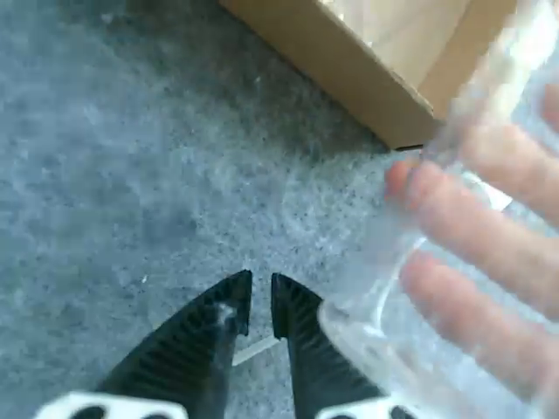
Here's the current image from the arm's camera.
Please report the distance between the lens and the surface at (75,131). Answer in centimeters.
About 11.5 centimeters from the camera.
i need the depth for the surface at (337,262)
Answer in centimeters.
Roughly 14.8 centimeters from the viewpoint.
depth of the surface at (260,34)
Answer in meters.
Its depth is about 0.134 meters.
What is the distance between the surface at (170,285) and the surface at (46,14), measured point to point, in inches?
That's roughly 3.4 inches.
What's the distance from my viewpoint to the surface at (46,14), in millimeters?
About 111 millimeters from the camera.
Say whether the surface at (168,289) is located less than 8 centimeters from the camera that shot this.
nope
